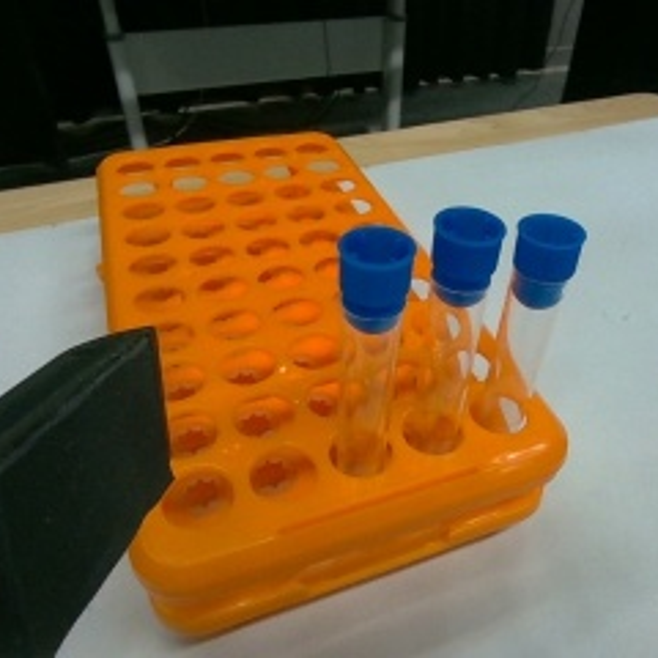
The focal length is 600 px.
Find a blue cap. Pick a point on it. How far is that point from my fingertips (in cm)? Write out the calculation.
Where the fingertips would meet: at (448, 369), depth ≈ 11.4 cm
Blue cap: at (374, 248), depth ≈ 12.6 cm
Ahead = object depth - fingertip depth = 12.6 - 11.4 = 1.2 cm
Right of the fingertips ≈ -1.5 cm
Down from the fingertips ≈ -2.5 cm
Straight-line distance = √(ahead² + right² + down²) = √(1.2² + (-1.5)² + (-2.5)²) = 3.2 cm
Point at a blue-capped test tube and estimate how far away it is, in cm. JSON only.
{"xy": [549, 242], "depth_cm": 14.0}
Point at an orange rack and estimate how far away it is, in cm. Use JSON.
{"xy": [270, 530], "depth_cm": 14.9}
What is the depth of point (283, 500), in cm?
15.8
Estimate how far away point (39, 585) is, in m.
0.06
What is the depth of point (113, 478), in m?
0.07
